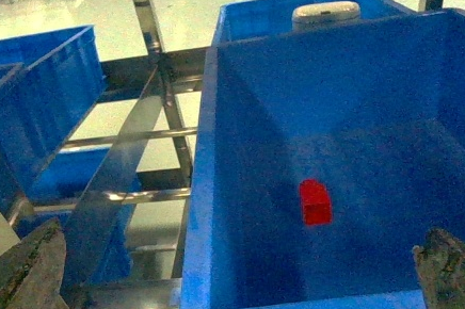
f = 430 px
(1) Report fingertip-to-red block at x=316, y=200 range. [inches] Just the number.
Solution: 16.7
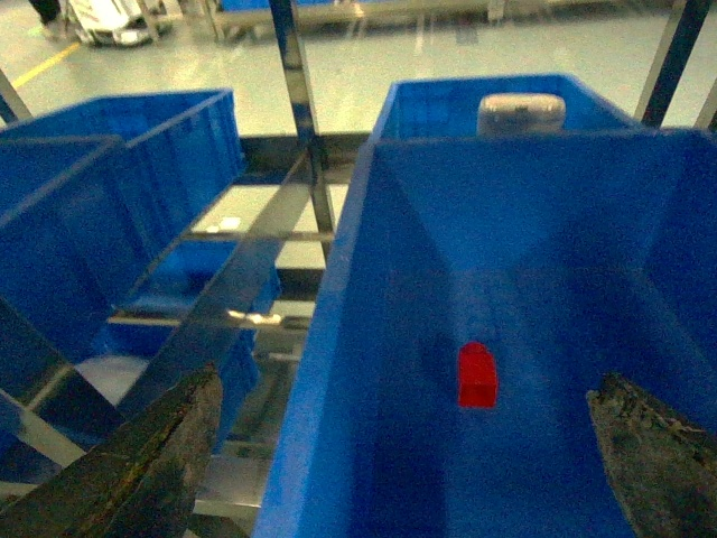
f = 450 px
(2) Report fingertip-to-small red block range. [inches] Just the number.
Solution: 12.4
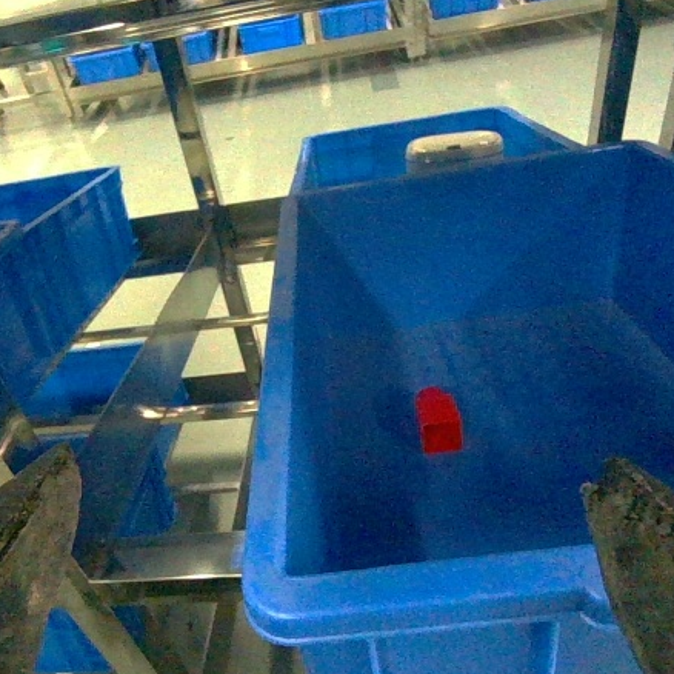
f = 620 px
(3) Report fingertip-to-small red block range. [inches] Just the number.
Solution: 16.6
